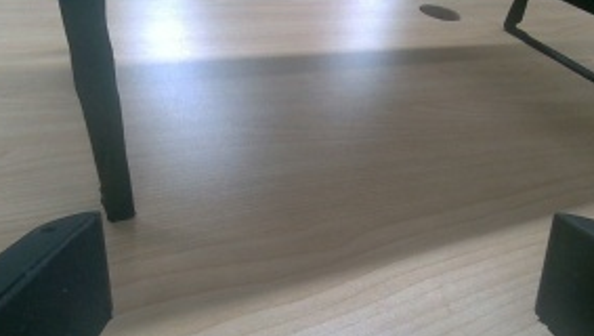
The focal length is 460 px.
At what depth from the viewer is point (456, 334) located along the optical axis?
0.642 feet

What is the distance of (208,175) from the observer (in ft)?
0.847

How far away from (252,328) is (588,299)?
130 millimetres

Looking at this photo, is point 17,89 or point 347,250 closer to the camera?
point 347,250

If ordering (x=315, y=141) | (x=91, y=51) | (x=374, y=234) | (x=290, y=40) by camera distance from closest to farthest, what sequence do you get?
(x=91, y=51), (x=374, y=234), (x=315, y=141), (x=290, y=40)

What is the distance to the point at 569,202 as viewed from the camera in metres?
0.291

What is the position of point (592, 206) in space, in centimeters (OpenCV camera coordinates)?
(18.7, 2.5, 29.1)

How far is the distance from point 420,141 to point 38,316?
0.961 feet

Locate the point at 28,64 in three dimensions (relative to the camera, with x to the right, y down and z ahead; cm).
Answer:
(-19.4, -7.5, 32.9)

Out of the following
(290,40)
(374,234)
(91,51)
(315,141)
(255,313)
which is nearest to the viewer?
(91,51)

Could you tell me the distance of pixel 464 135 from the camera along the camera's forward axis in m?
0.341

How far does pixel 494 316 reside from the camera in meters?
0.208

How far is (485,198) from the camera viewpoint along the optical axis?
0.282 metres

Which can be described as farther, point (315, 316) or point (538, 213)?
point (538, 213)

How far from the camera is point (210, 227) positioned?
0.226 meters

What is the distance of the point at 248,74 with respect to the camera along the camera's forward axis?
0.367 meters

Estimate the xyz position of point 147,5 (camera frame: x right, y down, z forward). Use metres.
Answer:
(-0.145, -0.158, 0.452)

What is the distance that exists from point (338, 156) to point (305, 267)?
0.099 metres

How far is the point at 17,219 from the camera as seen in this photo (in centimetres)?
21.1

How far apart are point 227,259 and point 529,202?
0.192 metres

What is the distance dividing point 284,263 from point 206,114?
0.451ft

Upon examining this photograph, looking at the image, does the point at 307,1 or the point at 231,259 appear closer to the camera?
the point at 231,259

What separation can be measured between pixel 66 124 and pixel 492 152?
0.283 meters
